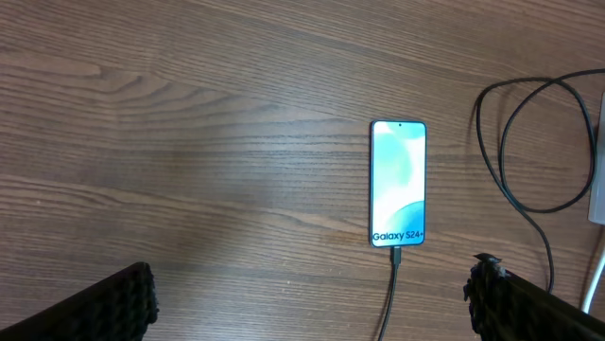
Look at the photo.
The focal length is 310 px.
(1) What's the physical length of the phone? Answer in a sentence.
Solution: The longest side of the phone is approximately 156 mm.
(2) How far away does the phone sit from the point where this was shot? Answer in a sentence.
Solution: The depth of the phone is 386 mm.
